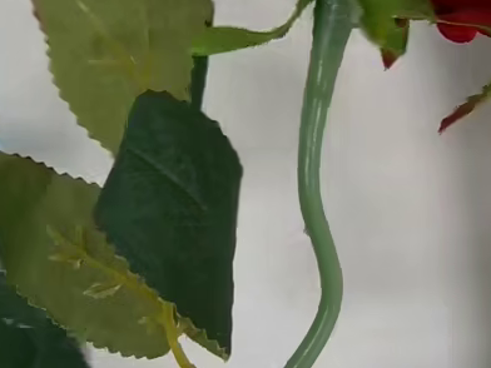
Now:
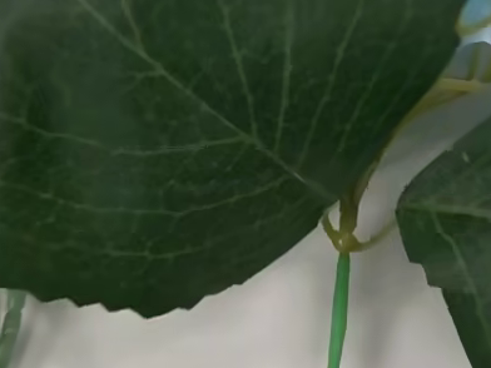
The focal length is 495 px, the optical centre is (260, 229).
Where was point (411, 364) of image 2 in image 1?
out of view
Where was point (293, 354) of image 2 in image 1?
out of view
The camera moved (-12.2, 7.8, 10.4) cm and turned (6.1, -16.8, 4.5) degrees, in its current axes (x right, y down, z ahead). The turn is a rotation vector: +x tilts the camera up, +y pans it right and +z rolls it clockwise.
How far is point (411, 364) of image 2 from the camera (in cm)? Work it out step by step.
Same point in image 1: out of view, so can't triangulate
Depth ≈ 14.1 cm
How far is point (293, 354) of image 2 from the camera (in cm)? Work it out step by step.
Same point in image 1: out of view, so can't triangulate
Depth ≈ 15.1 cm
